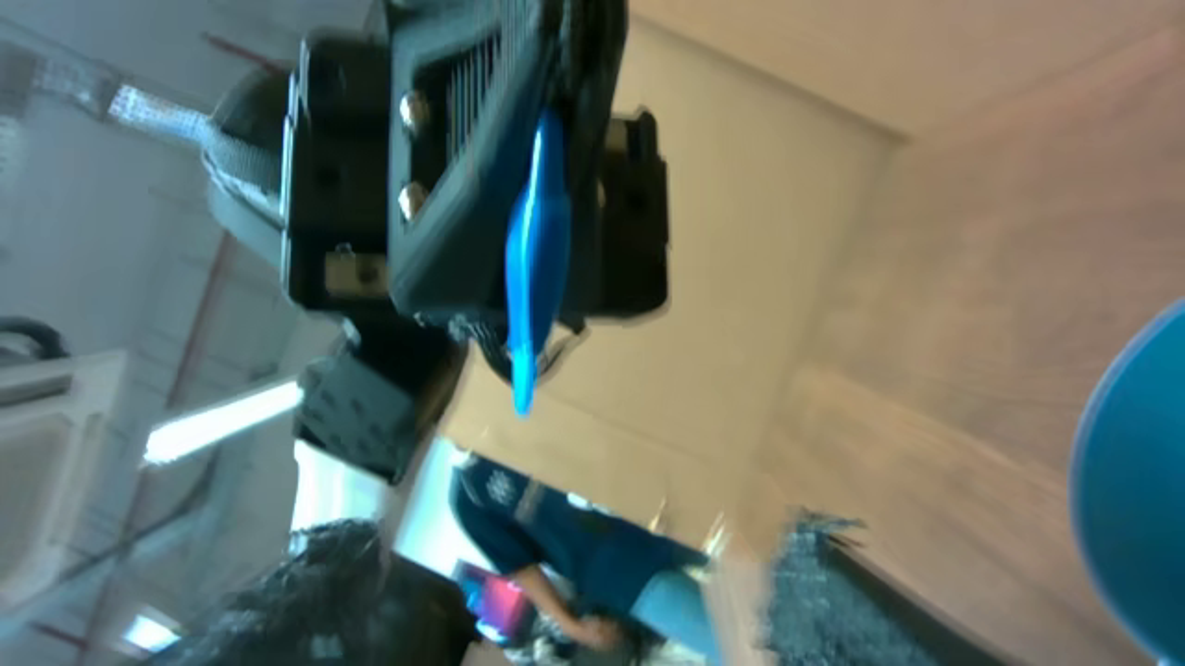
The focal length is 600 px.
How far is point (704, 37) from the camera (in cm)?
81.5
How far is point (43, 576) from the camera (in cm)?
313.0
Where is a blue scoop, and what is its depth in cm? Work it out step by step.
Pixel: (541, 219)
Opposite edges: (506, 261), (567, 265)
Size in pixels = √((567 - 506)² + (265 - 261)²) = 61 px
True size ≈ 1.2 cm
Depth = focal length · true size / size in pixels = 600 · 1.2 / 61 = 11.8 cm
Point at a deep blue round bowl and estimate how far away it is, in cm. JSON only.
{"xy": [1130, 444], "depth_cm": 28.7}
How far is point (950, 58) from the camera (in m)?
0.61
